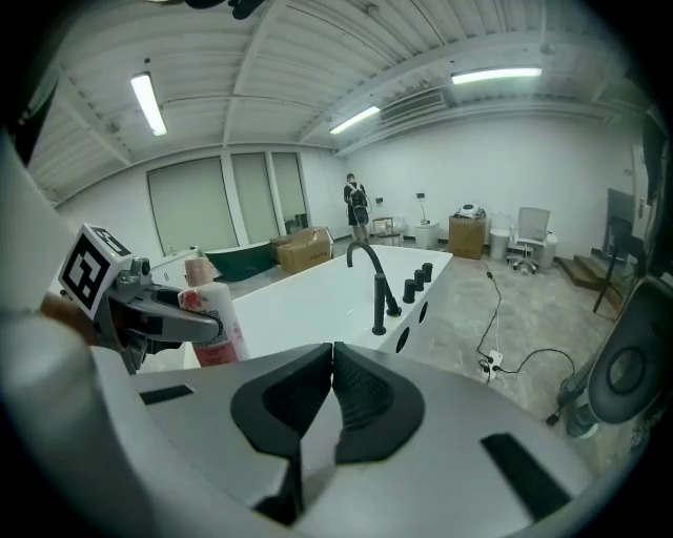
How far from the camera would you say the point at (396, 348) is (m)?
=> Approx. 0.513m.
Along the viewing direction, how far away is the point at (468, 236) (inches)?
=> Approx. 81.4in.
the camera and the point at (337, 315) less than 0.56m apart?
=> No.
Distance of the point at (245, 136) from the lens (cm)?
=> Approx. 247.3cm.
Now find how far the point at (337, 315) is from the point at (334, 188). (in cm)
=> Approx. 404.0cm.
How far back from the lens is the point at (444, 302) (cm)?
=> Approx. 100.2cm.
